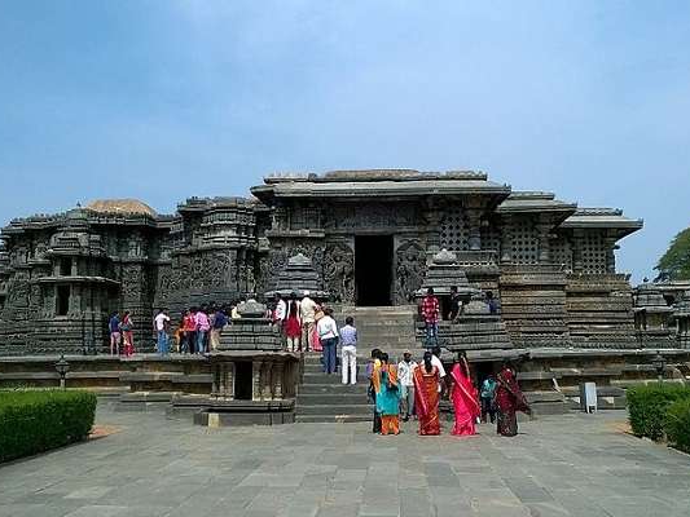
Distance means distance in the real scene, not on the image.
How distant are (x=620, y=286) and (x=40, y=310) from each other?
27.0m

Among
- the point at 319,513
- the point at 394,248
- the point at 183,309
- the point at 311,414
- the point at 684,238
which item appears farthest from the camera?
the point at 684,238

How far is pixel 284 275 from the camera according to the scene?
2160 cm

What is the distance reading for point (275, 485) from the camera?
811cm

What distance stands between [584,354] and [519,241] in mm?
11874

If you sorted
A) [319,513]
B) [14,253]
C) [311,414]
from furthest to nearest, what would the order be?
[14,253] → [311,414] → [319,513]

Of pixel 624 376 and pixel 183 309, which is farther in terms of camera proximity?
pixel 183 309

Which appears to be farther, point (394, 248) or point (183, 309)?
point (183, 309)

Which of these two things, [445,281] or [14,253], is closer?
[445,281]

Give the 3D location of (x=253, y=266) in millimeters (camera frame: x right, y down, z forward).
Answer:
(-4089, 374, 33642)

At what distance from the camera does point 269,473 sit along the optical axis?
8.85 m

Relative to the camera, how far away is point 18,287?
4180 cm

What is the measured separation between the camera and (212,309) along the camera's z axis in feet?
78.1

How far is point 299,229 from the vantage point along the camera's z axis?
1010 inches

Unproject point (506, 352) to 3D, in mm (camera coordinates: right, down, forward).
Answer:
(3073, 1782, 14303)

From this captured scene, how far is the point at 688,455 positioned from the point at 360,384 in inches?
279

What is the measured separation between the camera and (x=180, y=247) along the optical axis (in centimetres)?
3687

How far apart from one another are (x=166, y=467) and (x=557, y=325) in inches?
756

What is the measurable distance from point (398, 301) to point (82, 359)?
10249 mm

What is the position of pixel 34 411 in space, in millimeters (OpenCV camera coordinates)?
(-4481, 2213, 10941)

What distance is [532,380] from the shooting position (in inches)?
626

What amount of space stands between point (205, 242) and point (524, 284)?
14687mm

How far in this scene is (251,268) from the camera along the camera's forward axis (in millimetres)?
33486
